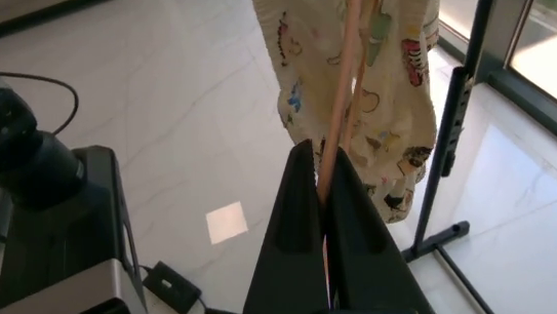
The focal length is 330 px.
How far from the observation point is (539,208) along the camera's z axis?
105.9 centimetres

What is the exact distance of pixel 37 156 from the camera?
1.333 ft

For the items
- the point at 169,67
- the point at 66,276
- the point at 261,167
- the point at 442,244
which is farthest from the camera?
the point at 169,67

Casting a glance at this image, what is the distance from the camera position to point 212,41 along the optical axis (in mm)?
2137

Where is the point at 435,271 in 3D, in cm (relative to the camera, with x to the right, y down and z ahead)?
(50.6, 36.8, 105.1)

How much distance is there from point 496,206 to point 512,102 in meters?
0.510

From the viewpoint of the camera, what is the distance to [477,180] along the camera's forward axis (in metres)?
1.178

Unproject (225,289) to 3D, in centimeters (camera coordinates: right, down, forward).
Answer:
(-17.4, 43.8, 110.0)

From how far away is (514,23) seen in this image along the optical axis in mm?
1257

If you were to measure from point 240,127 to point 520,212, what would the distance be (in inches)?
44.93

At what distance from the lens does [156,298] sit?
1113 millimetres

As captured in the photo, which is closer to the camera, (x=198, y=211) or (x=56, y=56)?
(x=198, y=211)

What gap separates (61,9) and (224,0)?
1.532 m

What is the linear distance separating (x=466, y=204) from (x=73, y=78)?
2.405m

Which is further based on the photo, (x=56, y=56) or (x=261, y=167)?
(x=56, y=56)

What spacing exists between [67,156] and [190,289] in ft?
2.587

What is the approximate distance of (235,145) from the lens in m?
1.507

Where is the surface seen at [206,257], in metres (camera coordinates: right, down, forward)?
(-0.253, 0.356, 1.191)

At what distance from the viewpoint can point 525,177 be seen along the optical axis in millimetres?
1135

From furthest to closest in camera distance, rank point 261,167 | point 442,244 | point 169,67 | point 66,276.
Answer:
point 169,67 > point 261,167 > point 442,244 > point 66,276

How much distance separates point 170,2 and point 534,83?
99.36 inches

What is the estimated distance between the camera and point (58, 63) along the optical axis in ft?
8.003
